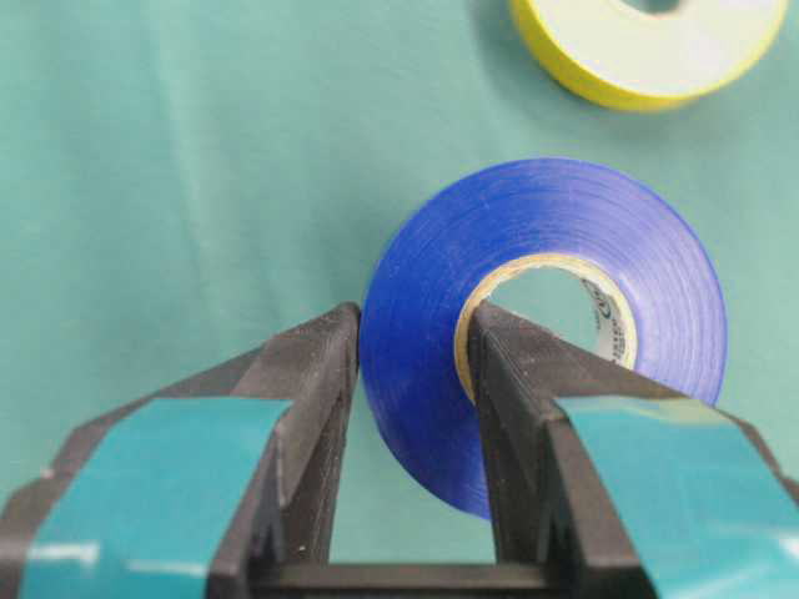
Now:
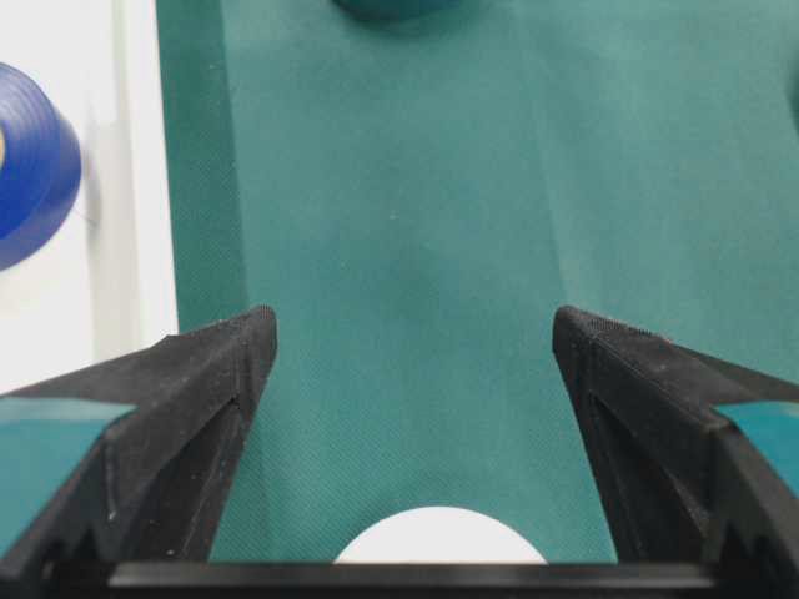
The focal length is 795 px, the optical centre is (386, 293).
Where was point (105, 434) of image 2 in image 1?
on the gripper
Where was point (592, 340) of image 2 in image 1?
on the gripper
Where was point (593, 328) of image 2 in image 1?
on the gripper
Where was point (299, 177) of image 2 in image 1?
out of view
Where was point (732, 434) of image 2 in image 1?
on the gripper
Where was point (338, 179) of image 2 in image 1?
out of view
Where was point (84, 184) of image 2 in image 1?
out of view
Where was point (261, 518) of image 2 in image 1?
out of view
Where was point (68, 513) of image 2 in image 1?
on the gripper
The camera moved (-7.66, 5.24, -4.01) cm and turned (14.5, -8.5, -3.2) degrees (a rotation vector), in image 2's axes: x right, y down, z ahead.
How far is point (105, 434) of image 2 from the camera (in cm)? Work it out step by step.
Match in image 1: it moves with the camera, so can't triangulate
Estimated depth ≈ 9.3 cm
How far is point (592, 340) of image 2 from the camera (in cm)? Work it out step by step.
Match in image 1: it moves with the camera, so can't triangulate
Estimated depth ≈ 14.0 cm
